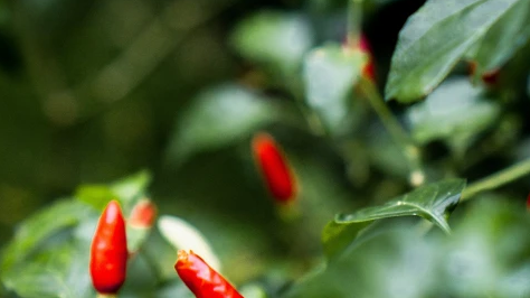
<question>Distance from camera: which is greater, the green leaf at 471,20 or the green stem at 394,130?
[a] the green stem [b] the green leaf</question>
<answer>[a] the green stem</answer>
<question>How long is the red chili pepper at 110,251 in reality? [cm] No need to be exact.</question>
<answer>2 cm</answer>
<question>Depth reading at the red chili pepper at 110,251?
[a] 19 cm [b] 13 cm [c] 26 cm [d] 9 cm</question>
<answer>[c] 26 cm</answer>
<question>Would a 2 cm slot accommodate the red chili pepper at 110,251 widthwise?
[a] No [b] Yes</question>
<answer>[b] Yes</answer>
